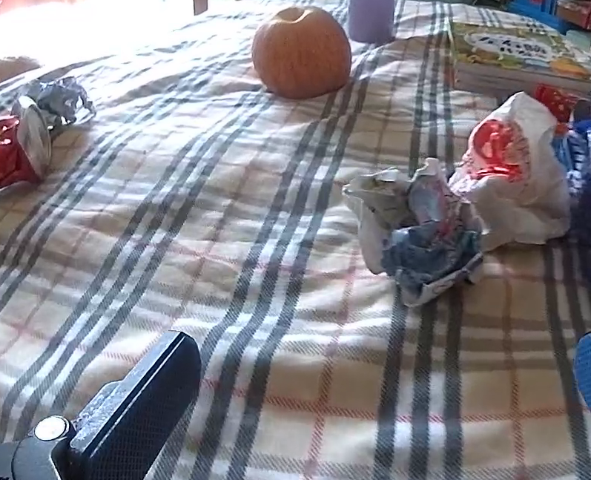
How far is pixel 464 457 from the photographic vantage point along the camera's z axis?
15.0 centimetres

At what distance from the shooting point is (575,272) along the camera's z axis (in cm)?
21.3

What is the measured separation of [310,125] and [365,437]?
247 mm

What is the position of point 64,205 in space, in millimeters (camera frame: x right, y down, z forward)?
(-154, -19, 276)

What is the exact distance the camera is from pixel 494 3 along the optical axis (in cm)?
158.2

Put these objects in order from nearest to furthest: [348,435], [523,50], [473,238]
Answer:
[348,435] → [473,238] → [523,50]

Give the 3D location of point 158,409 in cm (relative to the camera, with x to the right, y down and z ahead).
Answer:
(-3.1, 3.7, 9.2)

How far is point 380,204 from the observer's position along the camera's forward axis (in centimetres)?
20.9

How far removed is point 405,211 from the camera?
20.7 cm

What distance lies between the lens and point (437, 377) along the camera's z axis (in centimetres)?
17.9

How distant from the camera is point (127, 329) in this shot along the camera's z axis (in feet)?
0.678

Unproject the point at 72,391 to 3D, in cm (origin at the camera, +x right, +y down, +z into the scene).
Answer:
(-9.7, 6.5, 17.2)

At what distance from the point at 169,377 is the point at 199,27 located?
638 mm

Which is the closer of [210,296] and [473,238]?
[473,238]

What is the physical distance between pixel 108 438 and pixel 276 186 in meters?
0.224

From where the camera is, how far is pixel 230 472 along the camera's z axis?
15.4 cm

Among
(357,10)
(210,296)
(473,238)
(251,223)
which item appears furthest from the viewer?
(357,10)

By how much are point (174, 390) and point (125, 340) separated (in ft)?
0.371

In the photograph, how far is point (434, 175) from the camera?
218mm

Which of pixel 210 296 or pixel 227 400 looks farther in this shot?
pixel 210 296

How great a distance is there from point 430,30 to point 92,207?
1.652 feet

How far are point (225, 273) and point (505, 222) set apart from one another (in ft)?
0.479
